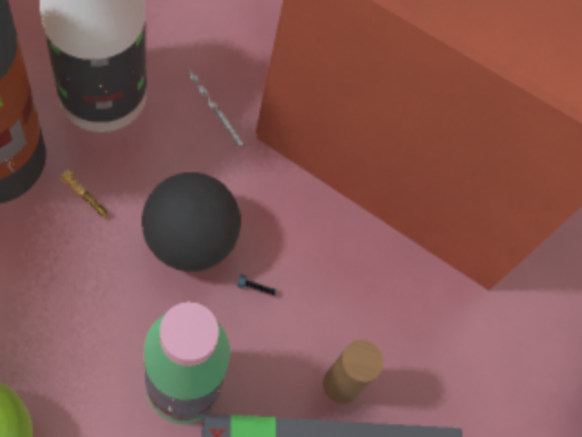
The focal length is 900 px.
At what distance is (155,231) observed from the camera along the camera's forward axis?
1.882ft

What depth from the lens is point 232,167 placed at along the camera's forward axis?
2.149 feet

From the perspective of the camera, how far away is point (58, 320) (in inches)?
23.47

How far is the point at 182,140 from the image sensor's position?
658mm

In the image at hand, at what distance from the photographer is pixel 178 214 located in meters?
0.567

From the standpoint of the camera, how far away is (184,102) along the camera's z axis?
0.670m
